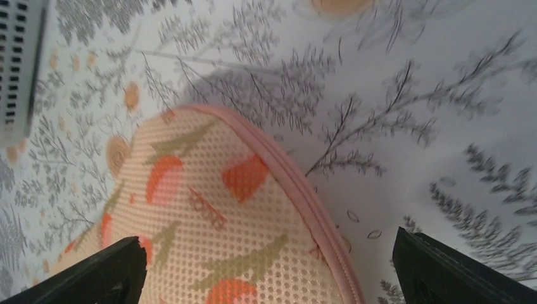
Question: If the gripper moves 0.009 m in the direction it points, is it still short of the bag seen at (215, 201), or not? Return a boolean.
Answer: True

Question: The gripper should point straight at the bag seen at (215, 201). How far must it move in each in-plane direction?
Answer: 0.025 m to the left / 0.006 m up

